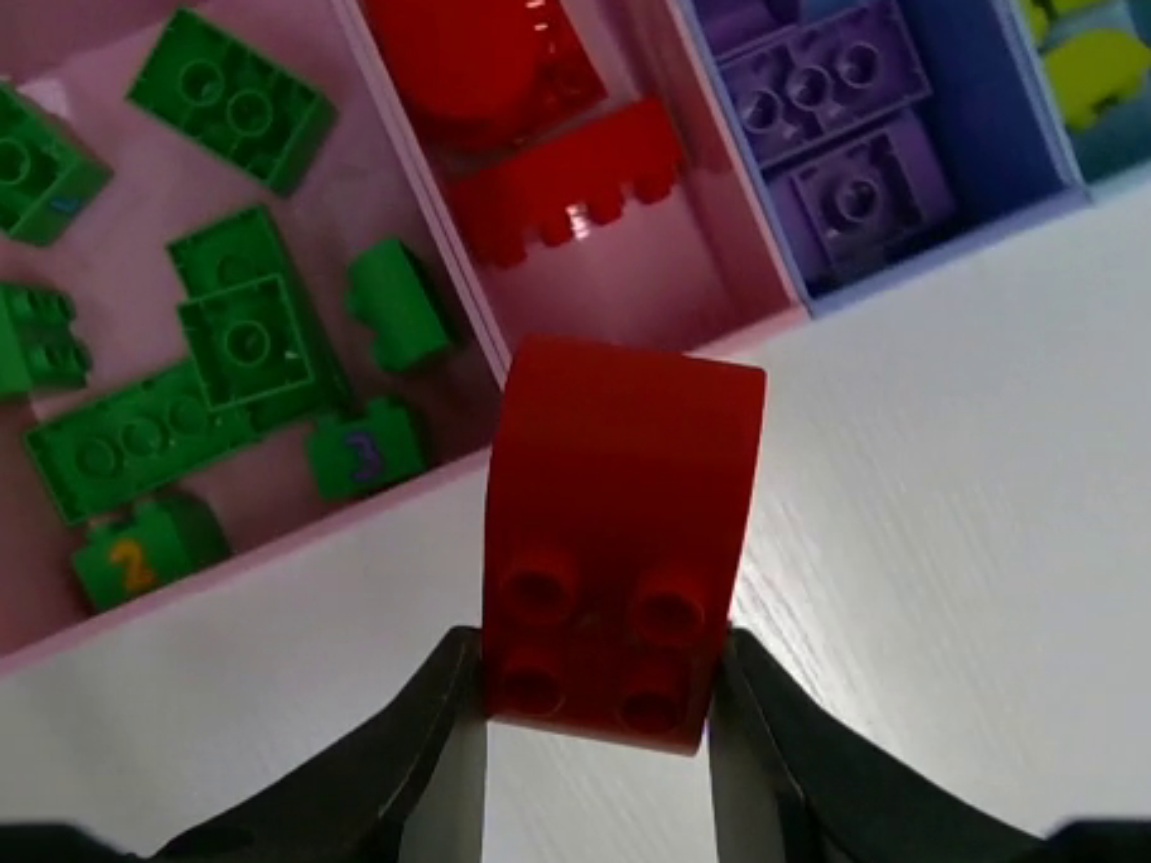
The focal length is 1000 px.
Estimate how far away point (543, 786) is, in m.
0.326
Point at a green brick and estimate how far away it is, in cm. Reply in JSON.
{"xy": [8, 157], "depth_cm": 28.3}
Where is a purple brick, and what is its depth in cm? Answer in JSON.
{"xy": [839, 74], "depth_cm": 28.6}
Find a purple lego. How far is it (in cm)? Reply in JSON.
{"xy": [879, 190], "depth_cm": 28.9}
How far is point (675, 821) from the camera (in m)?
0.328
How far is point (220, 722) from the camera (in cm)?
32.0
